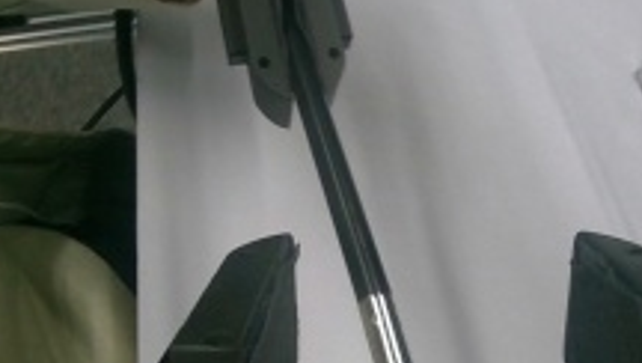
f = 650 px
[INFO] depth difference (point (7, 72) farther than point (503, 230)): 99.7 cm
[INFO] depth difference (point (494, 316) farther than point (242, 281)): 18.4 cm
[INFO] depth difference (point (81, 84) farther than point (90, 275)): 87.8 cm
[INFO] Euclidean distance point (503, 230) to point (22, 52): 123.9 cm
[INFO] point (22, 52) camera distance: 131.2 cm
